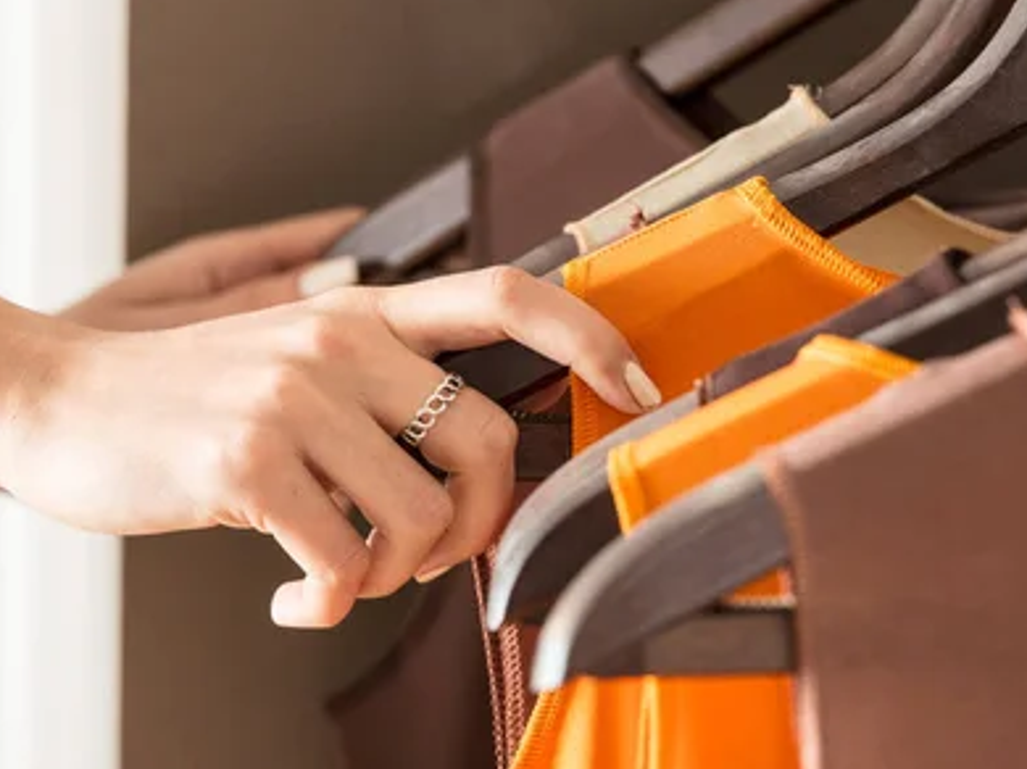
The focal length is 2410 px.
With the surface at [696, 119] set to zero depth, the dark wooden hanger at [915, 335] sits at -28 cm.
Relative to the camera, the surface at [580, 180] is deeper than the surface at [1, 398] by 23 cm.
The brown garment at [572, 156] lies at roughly 90 cm from the camera.
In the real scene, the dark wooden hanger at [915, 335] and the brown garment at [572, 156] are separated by 31 cm, point to point.
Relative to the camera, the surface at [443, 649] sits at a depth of 94 cm.
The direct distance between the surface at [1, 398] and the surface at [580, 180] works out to 31 cm.
